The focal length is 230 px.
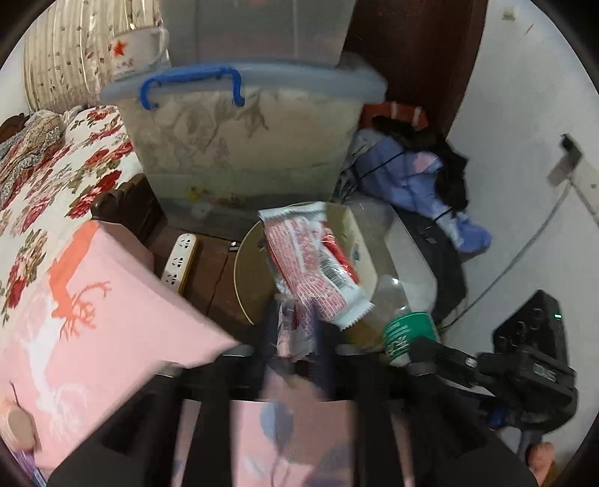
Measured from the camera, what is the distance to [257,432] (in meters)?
0.140

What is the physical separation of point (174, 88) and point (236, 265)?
240mm

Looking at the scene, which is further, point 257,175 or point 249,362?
point 257,175

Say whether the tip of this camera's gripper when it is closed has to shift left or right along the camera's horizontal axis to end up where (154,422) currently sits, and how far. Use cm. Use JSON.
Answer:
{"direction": "left", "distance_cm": 4.0}

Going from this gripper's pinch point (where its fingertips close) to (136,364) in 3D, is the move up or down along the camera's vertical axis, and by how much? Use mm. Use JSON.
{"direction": "down", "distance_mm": 71}

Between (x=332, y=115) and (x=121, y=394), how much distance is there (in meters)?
0.390

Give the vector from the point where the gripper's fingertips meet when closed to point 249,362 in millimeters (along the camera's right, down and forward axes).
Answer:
(-16, 7, -52)

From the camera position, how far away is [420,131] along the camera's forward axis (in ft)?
1.980

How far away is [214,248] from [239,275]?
0.303 metres

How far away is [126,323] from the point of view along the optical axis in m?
0.183

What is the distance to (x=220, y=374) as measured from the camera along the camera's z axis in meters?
0.067

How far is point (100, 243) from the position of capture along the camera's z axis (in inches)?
9.47

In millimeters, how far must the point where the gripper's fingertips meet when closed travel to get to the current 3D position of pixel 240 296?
110

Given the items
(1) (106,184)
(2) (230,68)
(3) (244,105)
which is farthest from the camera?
(1) (106,184)

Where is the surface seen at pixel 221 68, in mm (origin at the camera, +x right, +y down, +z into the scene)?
(-80, -201, 183)

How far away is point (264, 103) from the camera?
0.241 meters

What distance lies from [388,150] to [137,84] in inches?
22.20

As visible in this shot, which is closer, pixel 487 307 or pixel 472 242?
pixel 487 307

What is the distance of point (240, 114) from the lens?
10.08 inches

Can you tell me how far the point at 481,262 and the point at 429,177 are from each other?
1.071ft

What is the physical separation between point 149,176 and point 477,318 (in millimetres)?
942

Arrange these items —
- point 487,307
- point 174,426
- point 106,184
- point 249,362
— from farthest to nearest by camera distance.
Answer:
point 487,307
point 106,184
point 249,362
point 174,426

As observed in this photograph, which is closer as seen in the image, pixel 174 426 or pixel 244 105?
pixel 174 426

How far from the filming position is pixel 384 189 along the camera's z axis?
1.858ft

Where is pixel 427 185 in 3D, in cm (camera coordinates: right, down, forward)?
(37.8, -18.9, 55.3)

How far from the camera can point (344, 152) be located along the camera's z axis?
0.316m

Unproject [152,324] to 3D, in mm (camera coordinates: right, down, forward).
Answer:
(-137, 70, 186)
